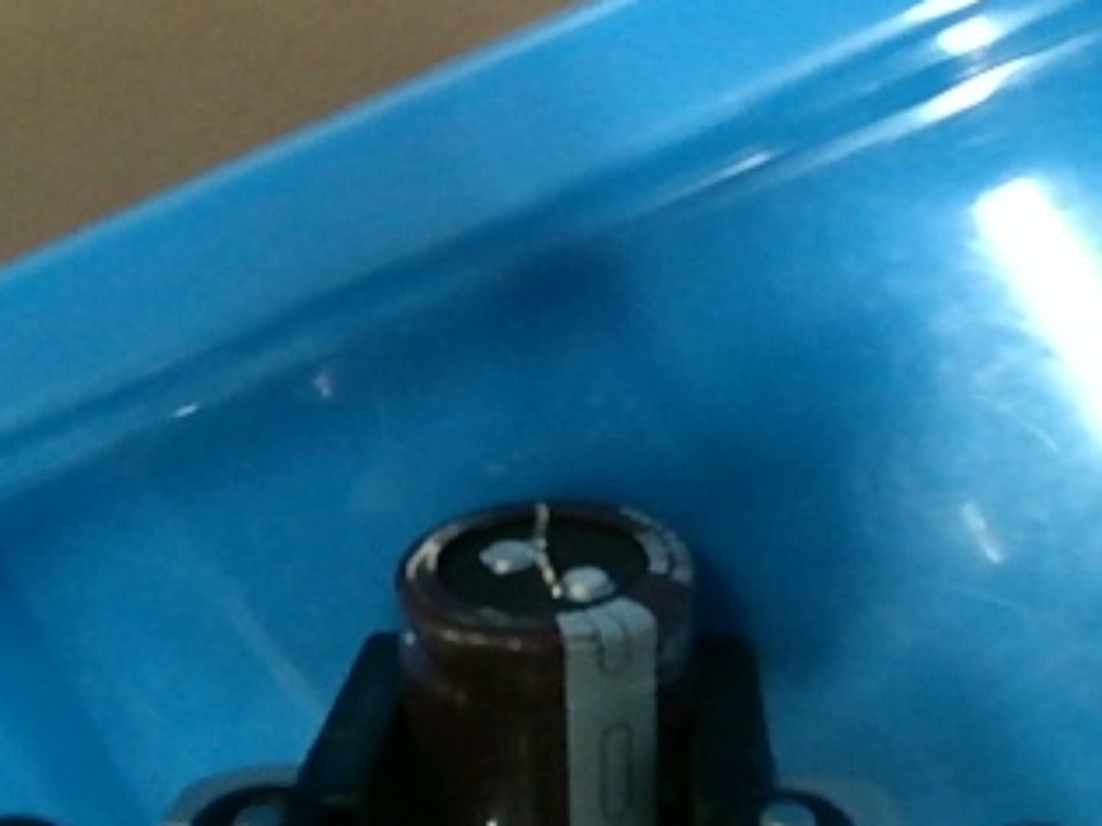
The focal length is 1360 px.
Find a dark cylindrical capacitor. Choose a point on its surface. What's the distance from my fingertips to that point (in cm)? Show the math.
Where the fingertips would meet: pixel (555, 762), depth ≈ 16.4 cm
Dark cylindrical capacitor: pixel (547, 610), depth ≈ 13.1 cm
Forward = object depth − fingertip depth = 13.1 − 16.4 = -3.3 cm
Right of the fingertips ≈ 0.1 cm
Down from the fingertips ≈ -2.7 cm
Total distance = √(forward² + right² + down²) = √((-3.3)² + 0.1² + (-2.7)²) = 4.3 cm
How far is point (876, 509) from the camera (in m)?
0.152
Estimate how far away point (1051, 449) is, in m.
0.150
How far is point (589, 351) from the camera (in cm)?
14.8
